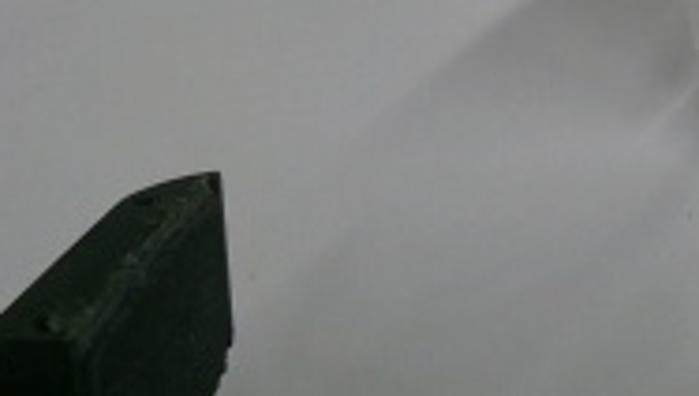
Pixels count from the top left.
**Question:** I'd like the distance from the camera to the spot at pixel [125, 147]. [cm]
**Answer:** 21.9

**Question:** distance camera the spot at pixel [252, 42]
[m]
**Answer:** 0.238

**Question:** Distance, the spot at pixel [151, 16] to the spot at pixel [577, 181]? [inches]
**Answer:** 5.3

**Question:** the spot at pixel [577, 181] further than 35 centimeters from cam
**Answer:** no

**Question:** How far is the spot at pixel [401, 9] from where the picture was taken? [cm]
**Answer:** 24.2

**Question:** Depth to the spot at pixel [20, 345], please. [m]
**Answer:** 0.069

